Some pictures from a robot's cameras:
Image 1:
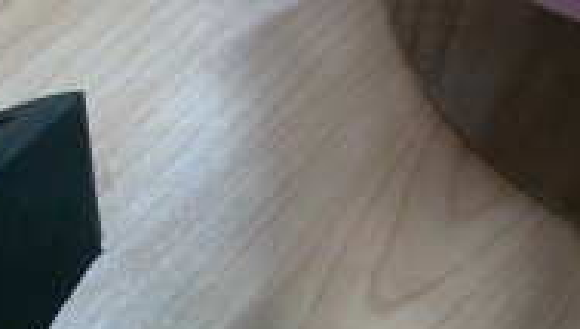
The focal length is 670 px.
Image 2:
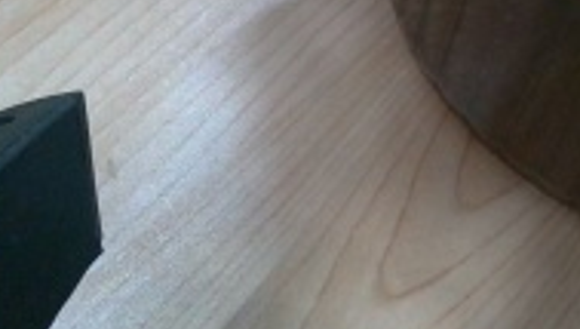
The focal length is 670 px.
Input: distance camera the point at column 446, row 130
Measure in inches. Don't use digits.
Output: Six inches.
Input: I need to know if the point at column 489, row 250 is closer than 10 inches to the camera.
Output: Yes.
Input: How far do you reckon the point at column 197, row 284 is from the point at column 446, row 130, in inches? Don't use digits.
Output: Three inches.
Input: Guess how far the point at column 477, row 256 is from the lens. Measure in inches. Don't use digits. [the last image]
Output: Five inches.
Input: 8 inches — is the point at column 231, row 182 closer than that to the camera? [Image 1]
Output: Yes.
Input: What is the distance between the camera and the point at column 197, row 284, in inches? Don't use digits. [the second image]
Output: Five inches.
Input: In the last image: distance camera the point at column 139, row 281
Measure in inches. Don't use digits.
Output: Five inches.
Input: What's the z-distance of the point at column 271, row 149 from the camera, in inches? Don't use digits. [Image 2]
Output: Six inches.
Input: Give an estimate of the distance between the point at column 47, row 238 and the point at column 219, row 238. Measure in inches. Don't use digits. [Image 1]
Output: Two inches.
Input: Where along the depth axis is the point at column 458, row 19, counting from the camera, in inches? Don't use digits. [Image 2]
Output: Six inches.
